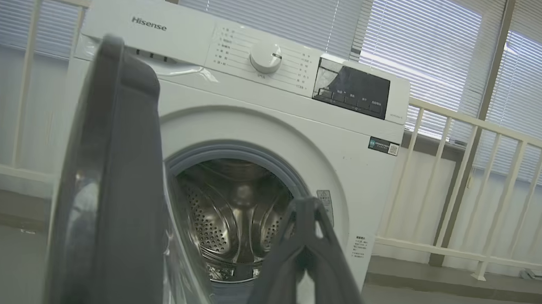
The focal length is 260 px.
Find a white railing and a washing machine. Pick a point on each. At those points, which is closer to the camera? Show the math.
White railing: pixel (397, 235), depth ≈ 143.4 cm
Washing machine: pixel (283, 115), depth ≈ 44.7 cm
Depths: 44.7 < 143.4
Closer: washing machine
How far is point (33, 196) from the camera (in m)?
1.040
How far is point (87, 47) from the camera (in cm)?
36.7
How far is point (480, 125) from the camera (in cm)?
133.5
